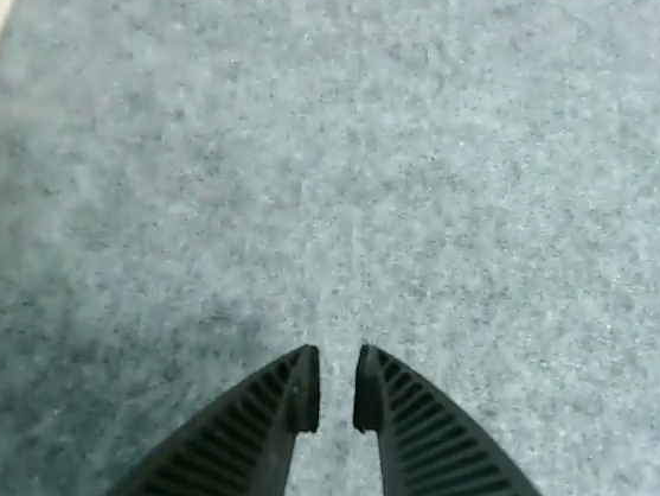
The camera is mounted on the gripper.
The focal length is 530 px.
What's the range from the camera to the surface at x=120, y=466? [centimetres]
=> 14.1 cm.
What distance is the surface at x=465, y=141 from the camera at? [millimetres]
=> 208 mm.
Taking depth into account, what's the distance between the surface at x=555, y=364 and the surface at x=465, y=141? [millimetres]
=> 90 mm.
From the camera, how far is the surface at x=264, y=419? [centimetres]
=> 10.1 cm.
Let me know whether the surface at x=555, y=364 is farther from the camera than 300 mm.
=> No.
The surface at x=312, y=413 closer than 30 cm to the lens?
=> Yes.
